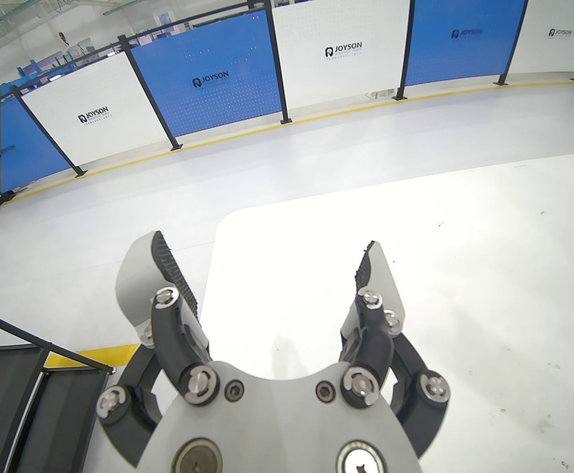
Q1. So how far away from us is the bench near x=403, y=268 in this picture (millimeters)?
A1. Close to 301 mm.

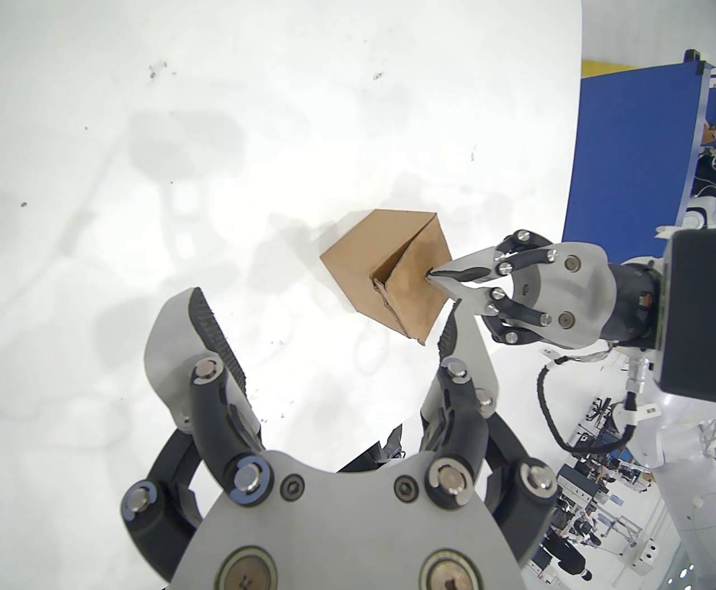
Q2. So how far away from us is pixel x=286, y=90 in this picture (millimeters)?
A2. Close to 200 mm.

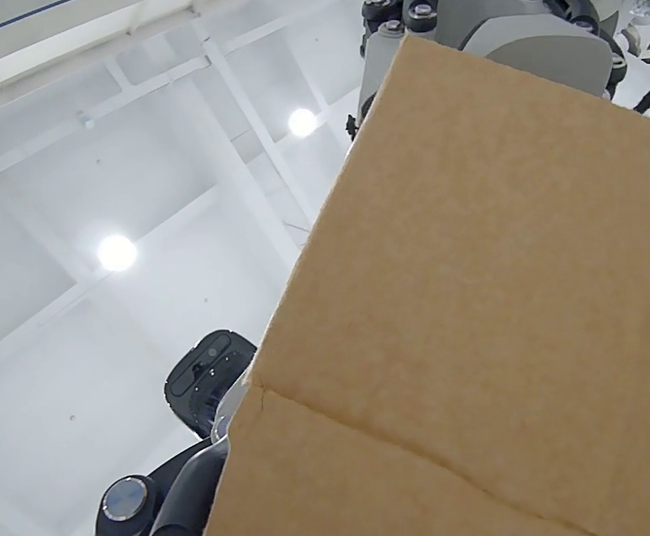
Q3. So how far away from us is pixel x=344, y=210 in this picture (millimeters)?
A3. Close to 68 mm.

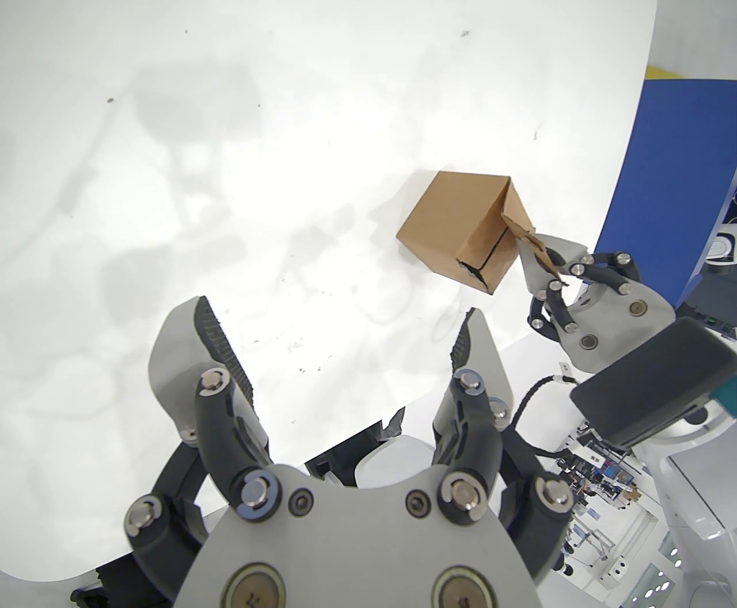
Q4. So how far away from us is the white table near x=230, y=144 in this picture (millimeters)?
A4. Close to 183 mm.

